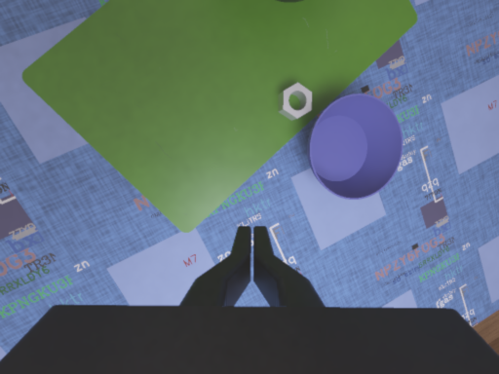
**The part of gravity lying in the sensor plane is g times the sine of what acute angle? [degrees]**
14 degrees.

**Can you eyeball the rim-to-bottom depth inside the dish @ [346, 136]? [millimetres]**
37mm.

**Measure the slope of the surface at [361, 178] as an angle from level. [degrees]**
65 degrees.

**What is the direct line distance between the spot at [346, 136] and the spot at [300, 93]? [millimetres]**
78mm.

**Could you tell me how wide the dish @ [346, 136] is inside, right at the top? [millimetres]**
107mm.

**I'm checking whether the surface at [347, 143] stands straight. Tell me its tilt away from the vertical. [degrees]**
90 degrees.

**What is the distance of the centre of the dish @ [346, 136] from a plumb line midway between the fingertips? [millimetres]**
148mm.

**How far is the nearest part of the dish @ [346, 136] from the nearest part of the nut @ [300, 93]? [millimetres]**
12mm.

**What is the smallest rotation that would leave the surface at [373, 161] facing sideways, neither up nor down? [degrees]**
24 degrees.

